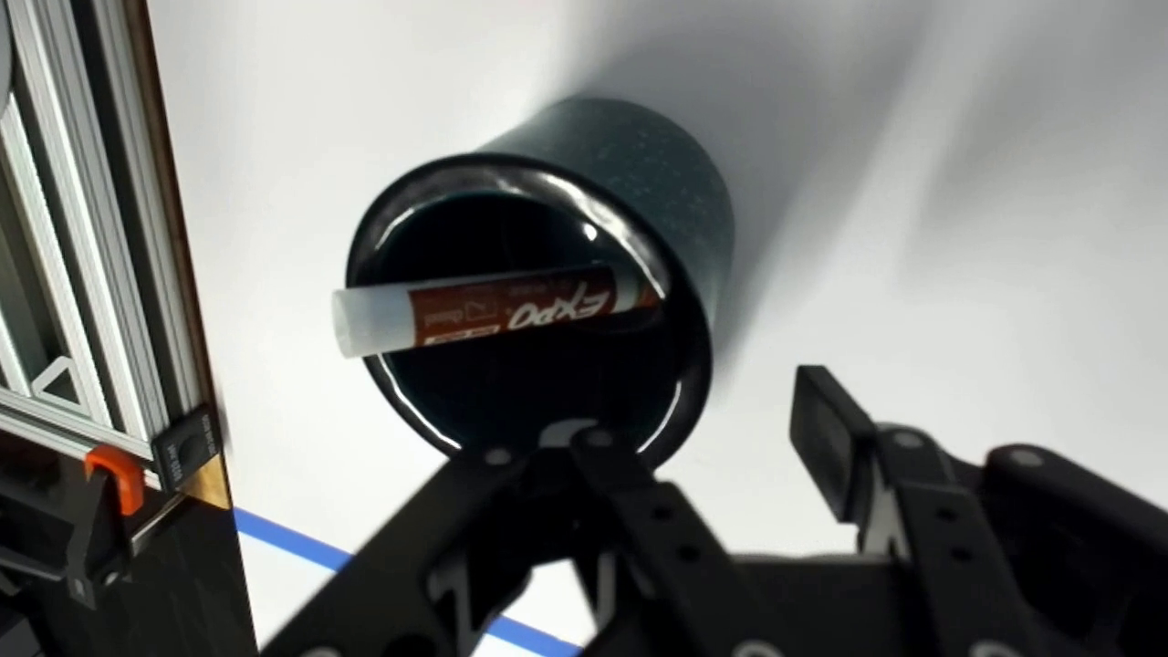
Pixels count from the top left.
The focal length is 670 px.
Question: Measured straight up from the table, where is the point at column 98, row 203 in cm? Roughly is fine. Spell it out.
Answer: Three centimetres.

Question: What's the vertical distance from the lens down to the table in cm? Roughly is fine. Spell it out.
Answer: Twenty-three centimetres.

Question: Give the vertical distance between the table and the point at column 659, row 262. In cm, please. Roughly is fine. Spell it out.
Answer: Nine centimetres.

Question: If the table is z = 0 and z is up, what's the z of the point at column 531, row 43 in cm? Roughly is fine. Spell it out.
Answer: Zero centimetres.

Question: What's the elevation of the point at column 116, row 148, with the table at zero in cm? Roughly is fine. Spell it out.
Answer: Two centimetres.

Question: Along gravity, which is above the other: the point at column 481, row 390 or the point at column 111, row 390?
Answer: The point at column 481, row 390.

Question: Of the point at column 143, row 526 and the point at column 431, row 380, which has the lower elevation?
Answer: The point at column 143, row 526.

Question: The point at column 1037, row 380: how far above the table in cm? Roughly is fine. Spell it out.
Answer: Zero centimetres.

